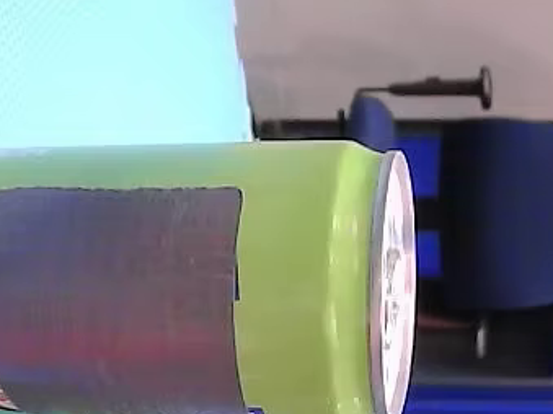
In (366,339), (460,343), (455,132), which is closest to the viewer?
(366,339)

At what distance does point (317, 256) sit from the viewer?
0.637 ft

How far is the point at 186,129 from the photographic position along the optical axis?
56.2 cm

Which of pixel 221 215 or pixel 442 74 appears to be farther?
pixel 442 74

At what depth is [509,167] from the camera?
2.340m

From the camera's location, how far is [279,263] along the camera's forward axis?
0.640 ft

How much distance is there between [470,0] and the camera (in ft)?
8.099

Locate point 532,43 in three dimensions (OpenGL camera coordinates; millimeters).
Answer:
(612, 389, -2494)

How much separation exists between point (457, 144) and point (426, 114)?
7.02 inches

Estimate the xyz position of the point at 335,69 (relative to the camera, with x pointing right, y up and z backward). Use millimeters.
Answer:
(143, 327, -2604)

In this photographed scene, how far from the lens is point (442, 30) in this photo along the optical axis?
2514 millimetres

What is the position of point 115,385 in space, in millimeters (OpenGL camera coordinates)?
(-30, -34, -207)

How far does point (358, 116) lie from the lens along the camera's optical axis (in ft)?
6.951

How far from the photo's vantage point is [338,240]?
195mm

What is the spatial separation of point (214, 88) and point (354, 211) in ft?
1.386

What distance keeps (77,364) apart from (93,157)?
42 mm

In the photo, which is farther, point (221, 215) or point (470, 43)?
point (470, 43)

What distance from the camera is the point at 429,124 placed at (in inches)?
101.10

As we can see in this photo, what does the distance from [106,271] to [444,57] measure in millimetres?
2412

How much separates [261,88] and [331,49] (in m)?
0.203

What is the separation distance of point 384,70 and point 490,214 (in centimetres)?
47.5

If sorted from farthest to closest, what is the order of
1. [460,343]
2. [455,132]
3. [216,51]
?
[460,343] > [455,132] > [216,51]

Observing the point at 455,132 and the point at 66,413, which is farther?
the point at 455,132
